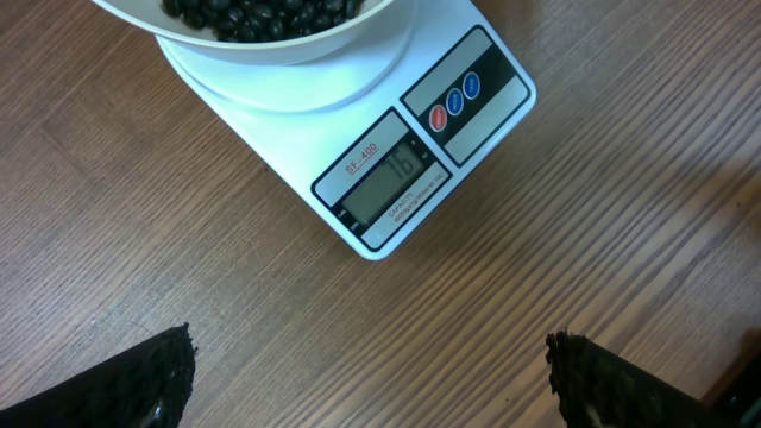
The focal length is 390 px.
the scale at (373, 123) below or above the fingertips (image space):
above
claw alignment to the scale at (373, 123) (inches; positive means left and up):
0, 1
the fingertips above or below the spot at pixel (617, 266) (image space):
below
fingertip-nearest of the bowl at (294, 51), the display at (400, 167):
bowl
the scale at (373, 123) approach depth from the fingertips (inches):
6
